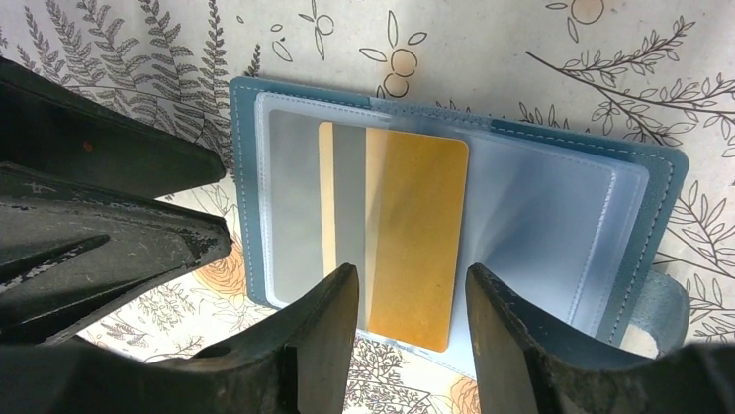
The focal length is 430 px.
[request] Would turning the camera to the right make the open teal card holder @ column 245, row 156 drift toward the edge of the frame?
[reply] Yes
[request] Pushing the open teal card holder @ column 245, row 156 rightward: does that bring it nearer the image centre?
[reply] Yes
